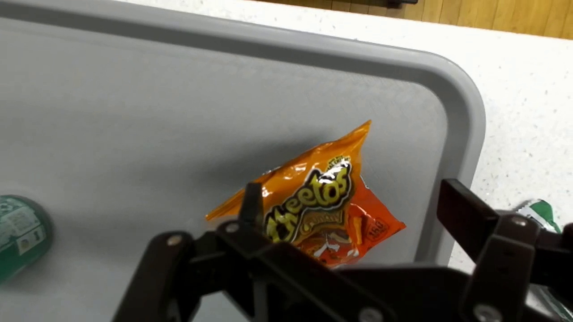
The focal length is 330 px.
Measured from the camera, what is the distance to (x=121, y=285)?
0.270 m

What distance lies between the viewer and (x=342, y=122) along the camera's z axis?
0.803ft

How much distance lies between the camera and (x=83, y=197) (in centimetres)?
25.2

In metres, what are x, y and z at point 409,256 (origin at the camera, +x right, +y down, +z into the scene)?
(0.100, 0.083, 0.272)

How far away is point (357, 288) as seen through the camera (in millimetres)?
77

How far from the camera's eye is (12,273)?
221 mm

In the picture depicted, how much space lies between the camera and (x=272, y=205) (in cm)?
19.5

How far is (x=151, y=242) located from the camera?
0.106 metres

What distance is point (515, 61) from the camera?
24.0cm

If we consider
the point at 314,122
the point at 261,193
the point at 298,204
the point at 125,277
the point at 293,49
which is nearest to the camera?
the point at 261,193

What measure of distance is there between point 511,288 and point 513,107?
22.0 cm

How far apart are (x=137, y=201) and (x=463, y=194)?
22.5 centimetres

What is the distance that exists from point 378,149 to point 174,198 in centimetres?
16.2

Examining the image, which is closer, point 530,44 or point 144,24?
point 144,24

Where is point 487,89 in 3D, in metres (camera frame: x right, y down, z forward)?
(0.148, -0.051, 0.244)

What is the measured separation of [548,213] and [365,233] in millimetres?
147

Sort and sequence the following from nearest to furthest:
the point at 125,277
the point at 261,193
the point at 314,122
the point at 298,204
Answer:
the point at 261,193
the point at 298,204
the point at 314,122
the point at 125,277

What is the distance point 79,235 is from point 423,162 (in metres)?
0.276

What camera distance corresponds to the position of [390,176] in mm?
255

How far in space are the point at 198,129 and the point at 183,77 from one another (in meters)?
0.039

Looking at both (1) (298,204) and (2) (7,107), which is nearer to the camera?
(1) (298,204)

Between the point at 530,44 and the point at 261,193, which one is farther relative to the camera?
the point at 530,44

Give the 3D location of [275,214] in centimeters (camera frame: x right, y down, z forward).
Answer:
(-0.8, 3.5, 19.7)
